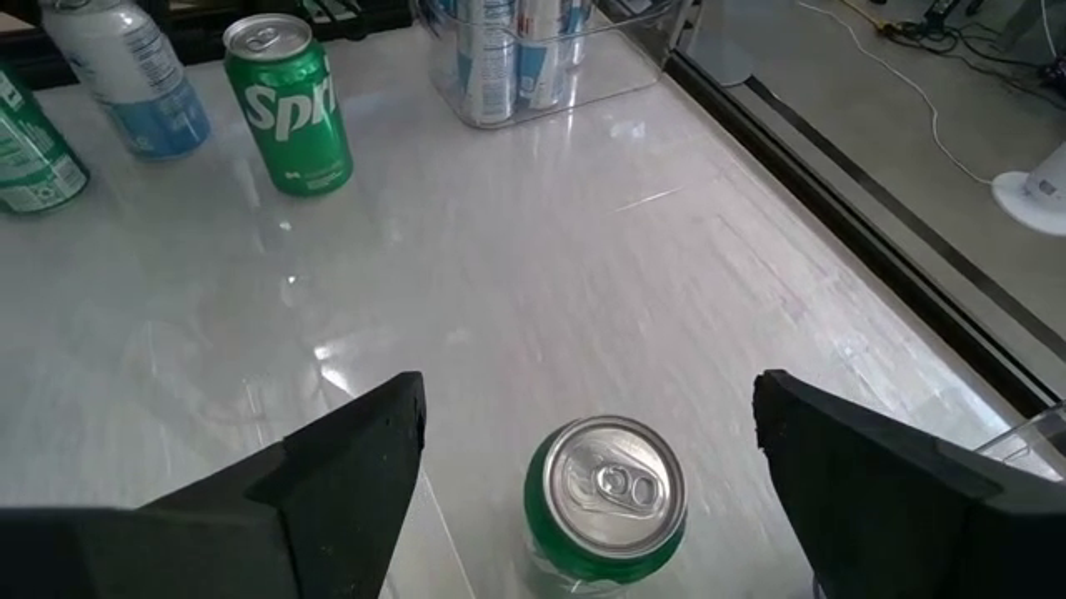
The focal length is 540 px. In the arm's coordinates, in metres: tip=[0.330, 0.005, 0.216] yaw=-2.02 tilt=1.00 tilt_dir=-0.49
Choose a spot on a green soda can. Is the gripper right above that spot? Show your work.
Green soda can: at (605, 480)
Where the gripper would land: (554, 528)
Gap right in the image ~ 0.019 m
Gap up in the image ~ 0.017 m
Image right, in the arm's axes = (cos(yaw), sin(yaw)) = (cos(-2.02), sin(-2.02)) = (-0.434, -0.901)
Image up, in the arm's axes = (-sin(yaw), cos(yaw)) = (0.901, -0.434)
Move = gap right * image right + gap up * image up = 0.019 * (-0.434, -0.901) + 0.017 * (0.901, -0.434) = (0.007, -0.024) m
Target = tip + move = (0.330, 0.005) + (0.007, -0.024) = (0.337, -0.019) m
Distance to move = sqrt(0.007**2 + (-0.024)**2) = 0.025 m
Lined up (within 0.02 m)? 0.025 >= 0.02, so no
